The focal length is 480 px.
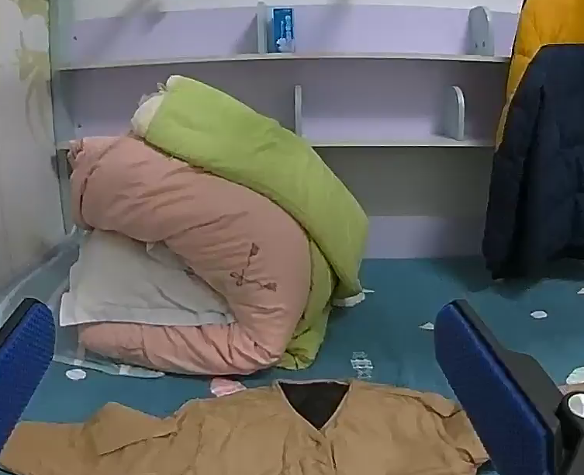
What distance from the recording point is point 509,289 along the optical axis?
1277 millimetres

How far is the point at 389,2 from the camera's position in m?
1.300

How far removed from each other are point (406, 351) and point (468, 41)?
92.4cm

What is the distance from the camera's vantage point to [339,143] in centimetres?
131.2

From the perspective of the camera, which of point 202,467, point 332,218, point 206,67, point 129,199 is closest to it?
point 202,467

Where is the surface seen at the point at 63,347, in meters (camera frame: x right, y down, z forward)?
(-0.489, 0.254, 0.946)

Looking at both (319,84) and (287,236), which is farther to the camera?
(319,84)

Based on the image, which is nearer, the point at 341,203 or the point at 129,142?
the point at 129,142

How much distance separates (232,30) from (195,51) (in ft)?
0.425

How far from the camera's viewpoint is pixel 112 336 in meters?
0.906

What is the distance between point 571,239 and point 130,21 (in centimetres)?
145.7

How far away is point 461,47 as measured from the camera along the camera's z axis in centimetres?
130.7

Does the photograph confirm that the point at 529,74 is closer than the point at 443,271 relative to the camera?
Yes

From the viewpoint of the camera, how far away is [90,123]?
1394 mm

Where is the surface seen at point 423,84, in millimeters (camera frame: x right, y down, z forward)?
(397, -437, 1324)

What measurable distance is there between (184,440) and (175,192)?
1.541ft

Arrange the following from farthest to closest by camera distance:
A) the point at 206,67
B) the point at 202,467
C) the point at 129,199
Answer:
the point at 206,67, the point at 129,199, the point at 202,467

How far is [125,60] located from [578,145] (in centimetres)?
133.8

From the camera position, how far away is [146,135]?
36.71 inches

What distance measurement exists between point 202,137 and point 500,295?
90.4cm

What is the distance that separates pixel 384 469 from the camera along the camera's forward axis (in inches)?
26.73

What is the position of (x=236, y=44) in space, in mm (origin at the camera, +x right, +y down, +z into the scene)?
(-157, -565, 1320)

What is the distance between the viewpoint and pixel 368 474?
671mm
